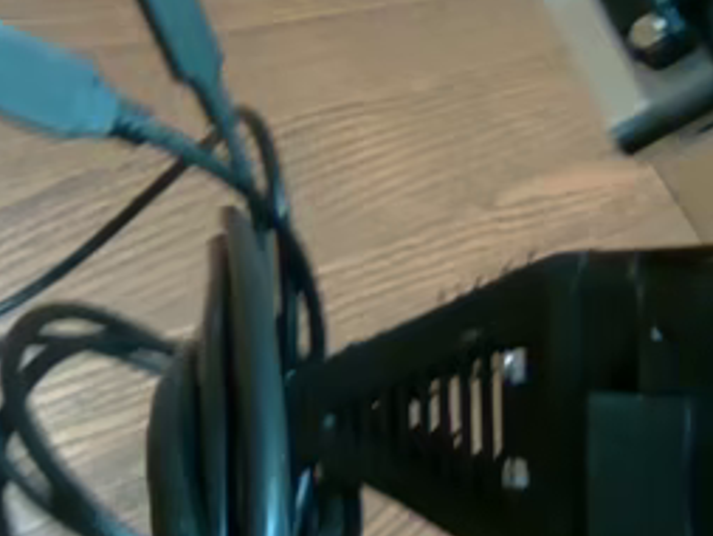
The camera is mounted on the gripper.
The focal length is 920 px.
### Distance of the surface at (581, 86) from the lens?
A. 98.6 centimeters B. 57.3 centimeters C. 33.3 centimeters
A

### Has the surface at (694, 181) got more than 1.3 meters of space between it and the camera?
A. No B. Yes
A

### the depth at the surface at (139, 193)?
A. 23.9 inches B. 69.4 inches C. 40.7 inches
A

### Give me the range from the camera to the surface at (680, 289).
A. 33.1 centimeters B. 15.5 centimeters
B

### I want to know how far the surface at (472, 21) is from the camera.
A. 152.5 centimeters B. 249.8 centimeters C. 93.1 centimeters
C

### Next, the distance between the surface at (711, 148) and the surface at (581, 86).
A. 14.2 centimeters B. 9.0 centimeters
A

